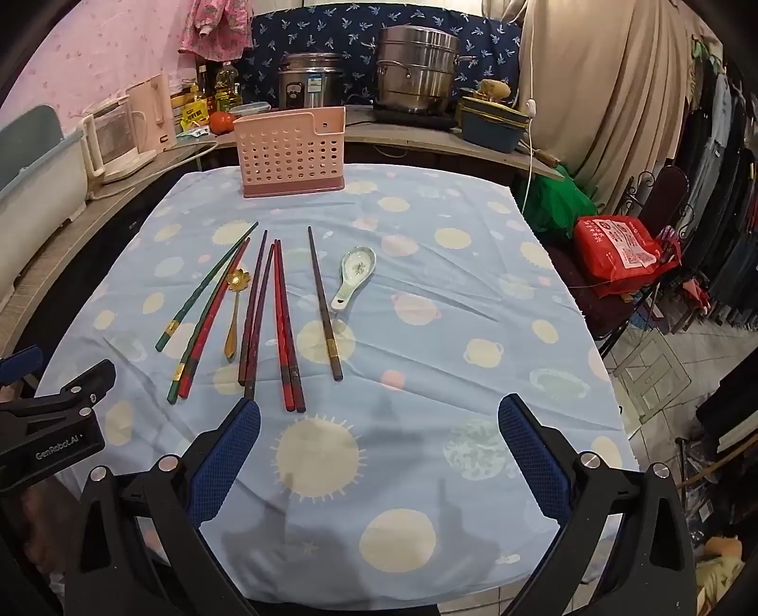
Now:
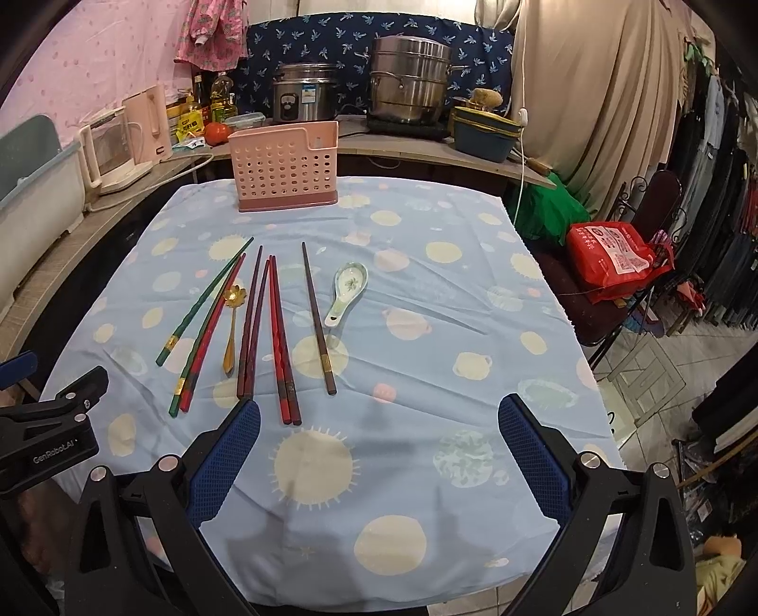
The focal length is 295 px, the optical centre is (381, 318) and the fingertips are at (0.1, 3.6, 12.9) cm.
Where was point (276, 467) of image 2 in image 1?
[278, 457]
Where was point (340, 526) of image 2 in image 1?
[346, 520]
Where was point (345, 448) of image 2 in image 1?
[351, 437]
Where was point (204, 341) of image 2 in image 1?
[205, 326]
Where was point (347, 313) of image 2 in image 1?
[354, 297]
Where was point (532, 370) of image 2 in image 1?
[544, 359]
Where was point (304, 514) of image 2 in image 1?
[308, 507]
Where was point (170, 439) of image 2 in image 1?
[170, 431]
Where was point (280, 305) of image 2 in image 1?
[284, 289]
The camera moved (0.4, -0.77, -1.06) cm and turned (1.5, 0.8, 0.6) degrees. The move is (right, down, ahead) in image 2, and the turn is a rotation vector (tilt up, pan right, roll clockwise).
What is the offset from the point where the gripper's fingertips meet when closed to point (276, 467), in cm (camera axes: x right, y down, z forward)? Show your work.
In image 1: (278, 457)
Lens distortion: too large to triangulate
Depth by eye ≈ 19.6 cm
Right of the camera ≈ -8.1 cm
Down from the camera ≈ 11.5 cm
From the fingertips = (right, down, depth) - fingertips = (-8.1, 11.5, 19.6) - (0.1, 3.6, 12.9) = (-8.2, 7.9, 6.7) cm
Is that point where the fingertips would close? no
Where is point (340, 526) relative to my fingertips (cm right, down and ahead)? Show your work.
In image 1: (346, 520)
Lens distortion: too large to triangulate
Depth by eye ≈ 17.0 cm
Right of the camera ≈ -2.9 cm
Down from the camera ≈ 14.8 cm
From the fingertips = (right, down, depth) - fingertips = (-2.9, 14.8, 17.0) - (0.1, 3.6, 12.9) = (-3.0, 11.2, 4.1) cm
Is that point where the fingertips would close? no
